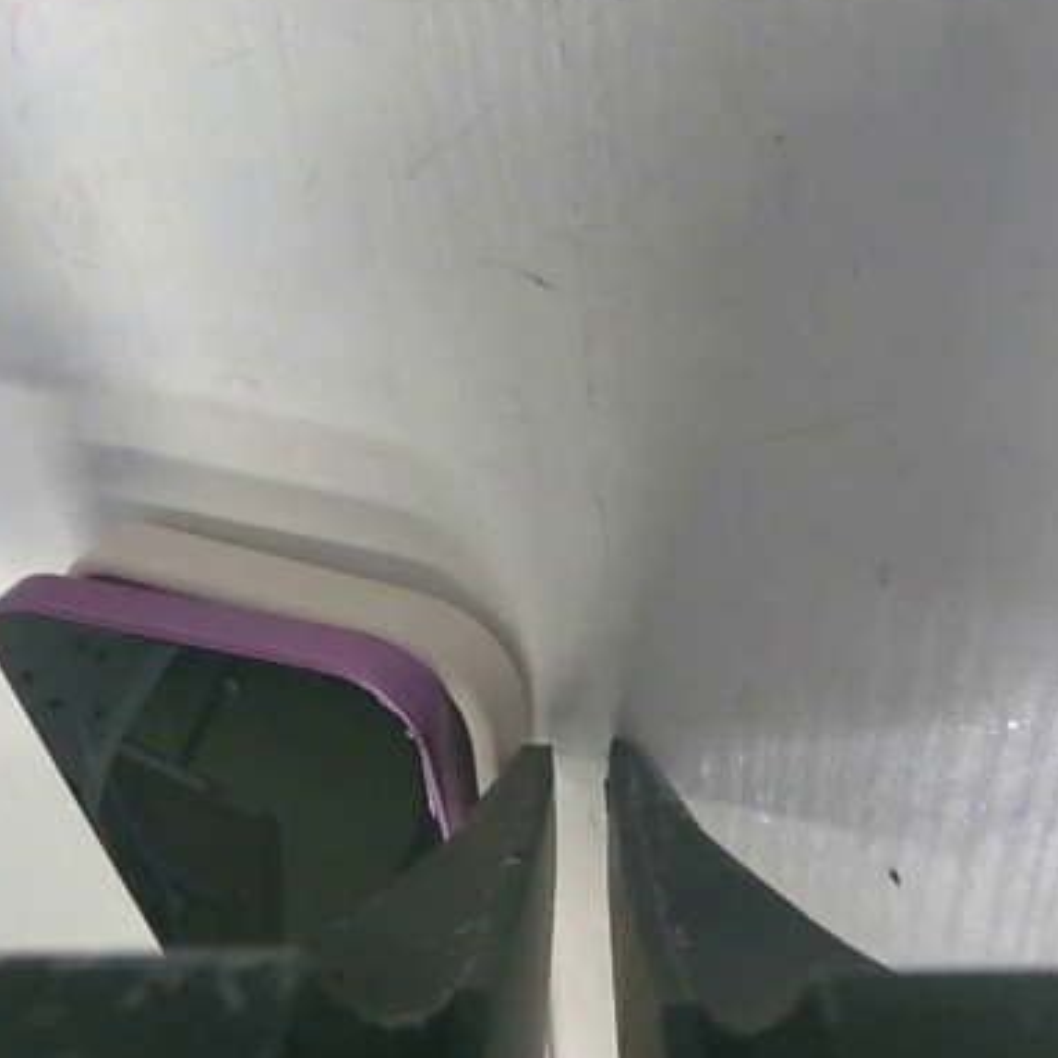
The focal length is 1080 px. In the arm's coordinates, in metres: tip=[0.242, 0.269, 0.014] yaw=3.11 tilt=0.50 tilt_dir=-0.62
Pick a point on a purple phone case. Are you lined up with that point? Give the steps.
Purple phone case: pixel (139, 610)
Where the gripper would land: (592, 746)
Offset right in the image ≈ -0.058 m
Offset up in the image ≈ 0.020 m
Image right, in the arm's axes = (cos(yaw), sin(yaw)) = (cos(3.11), sin(3.11)) = (-1.000, 0.032)
Image up, in the arm's axes = (-sin(yaw), cos(yaw)) = (-0.032, -1.000)
Move = offset right × image right + offset up × image up = -0.058 × (-1.000, 0.032) + 0.020 × (-0.032, -1.000) = (0.057, -0.022) m
New position = tip + move = (0.242, 0.269) + (0.057, -0.022) = (0.299, 0.247) m
Length of the move = √(0.057² + (-0.022)²) = 0.061 m
Lined up (within 0.02 m)? 0.061 ≥ 0.02, so no
